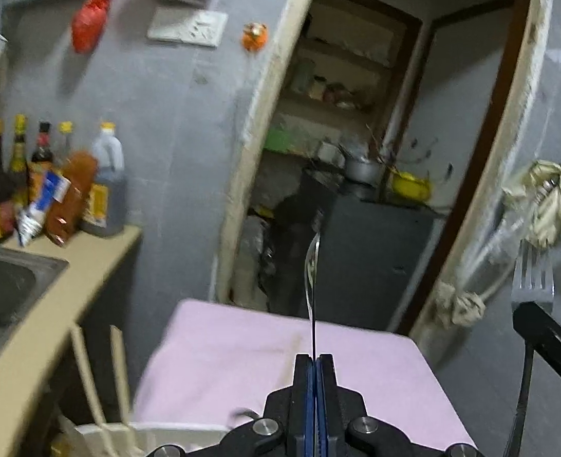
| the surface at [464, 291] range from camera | 33.2 inches |
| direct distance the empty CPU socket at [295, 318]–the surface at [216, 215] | not in view |
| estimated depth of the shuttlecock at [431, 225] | not in the image |
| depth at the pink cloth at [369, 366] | 18.7 inches |
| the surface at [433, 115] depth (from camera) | 58.3 inches |
